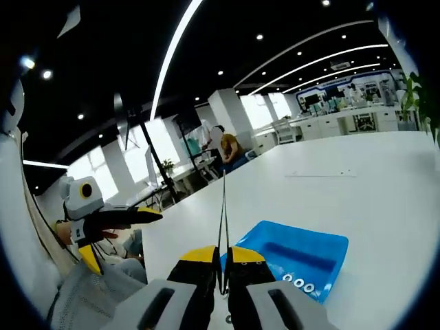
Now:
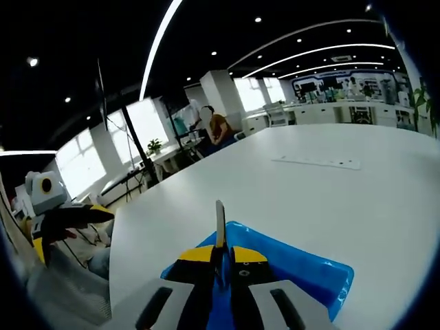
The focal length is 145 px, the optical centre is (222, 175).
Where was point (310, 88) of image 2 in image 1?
[314, 100]
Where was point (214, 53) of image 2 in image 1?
[220, 72]
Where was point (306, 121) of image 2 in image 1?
[312, 135]
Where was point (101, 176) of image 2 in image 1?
[113, 194]
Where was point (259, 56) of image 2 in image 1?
[263, 73]
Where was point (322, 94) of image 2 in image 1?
[325, 105]
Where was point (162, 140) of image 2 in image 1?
[174, 160]
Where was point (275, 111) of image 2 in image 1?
[282, 126]
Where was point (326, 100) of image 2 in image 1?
[330, 110]
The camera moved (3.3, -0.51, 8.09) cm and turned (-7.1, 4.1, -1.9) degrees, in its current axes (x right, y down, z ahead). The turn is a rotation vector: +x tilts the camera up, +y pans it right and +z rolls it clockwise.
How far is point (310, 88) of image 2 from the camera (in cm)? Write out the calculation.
Same point in image 1: (314, 100)
Lens distortion: too large to triangulate
Estimated depth ≈ 354.8 cm
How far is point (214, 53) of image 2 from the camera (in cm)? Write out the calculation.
Same point in image 1: (220, 72)
Lens distortion: too large to triangulate
Estimated depth ≈ 245.8 cm
